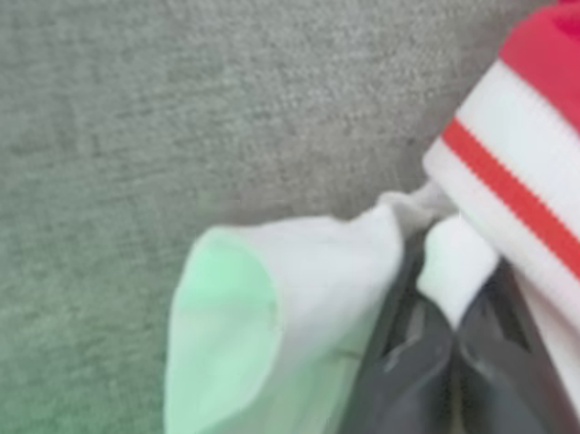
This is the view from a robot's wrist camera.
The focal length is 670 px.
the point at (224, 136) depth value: 9.7 centimeters
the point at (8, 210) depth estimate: 9.6 centimeters
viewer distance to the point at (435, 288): 8.4 centimeters
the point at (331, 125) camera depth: 9.7 centimeters
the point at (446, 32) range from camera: 9.9 centimeters
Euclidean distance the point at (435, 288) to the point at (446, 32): 4.0 centimeters
